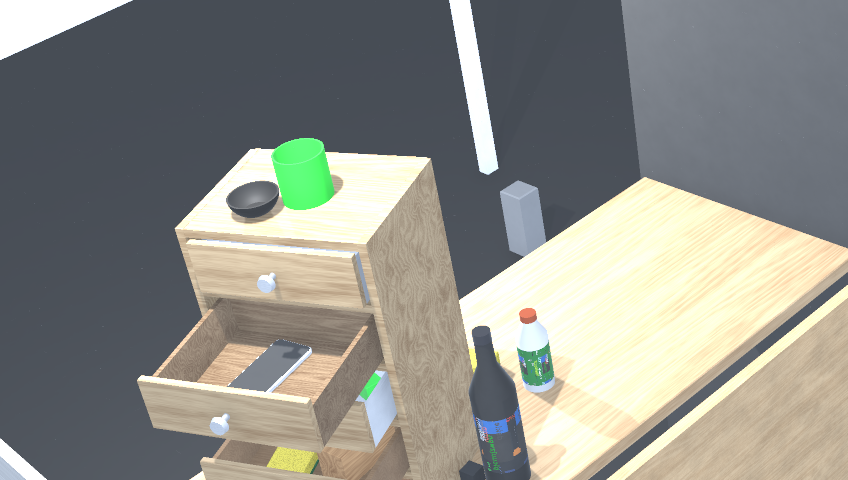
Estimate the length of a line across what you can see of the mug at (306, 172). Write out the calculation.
Physical span ≈ 7.8 cm
Edge pixels: (277, 180), (328, 167)
Span in the image = √((328 - 277)² + (180 - 167)²) = 53 px
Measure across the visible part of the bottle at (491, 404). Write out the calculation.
Physical span ≈ 7.3 cm
Edge pixels: (472, 408), (517, 400)
Span in the image = √((517 - 472)² + (408 - 400)²) = 46 px
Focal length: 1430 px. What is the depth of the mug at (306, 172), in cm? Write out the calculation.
Distance = focal length × physical span / span in the image = 1430 × 7.8 / 53 = 210.5 cm
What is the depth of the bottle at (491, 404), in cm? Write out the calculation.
Distance = focal length × physical span / span in the image = 1430 × 7.3 / 46 = 226.9 cm
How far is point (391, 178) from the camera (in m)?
2.159
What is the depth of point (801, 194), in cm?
278.3
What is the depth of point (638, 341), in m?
2.626
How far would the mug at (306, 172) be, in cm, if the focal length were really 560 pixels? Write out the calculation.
Distance = focal length × physical span / span in the image = 560 × 7.8 / 53 = 82.4 cm
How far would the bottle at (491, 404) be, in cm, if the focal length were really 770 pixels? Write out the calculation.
Distance = focal length × physical span / span in the image = 770 × 7.3 / 46 = 122.2 cm
